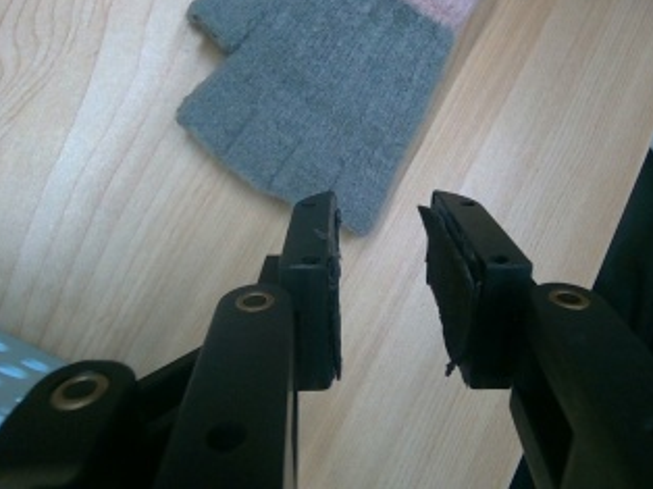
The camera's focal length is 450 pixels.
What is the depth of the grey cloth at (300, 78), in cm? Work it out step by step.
Real size ≈ 9.3 cm
Opposite edges: (223, 44), (415, 130)
Apparent size = √((415 − 223)² + (130 − 44)²) = 210 px
Distance from the camera = focal length × real size ÷ apparent size = 450 × 9.3 ÷ 210 = 19.9 cm
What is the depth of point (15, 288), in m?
0.172
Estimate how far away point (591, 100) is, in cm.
23.3
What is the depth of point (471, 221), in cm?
9.3
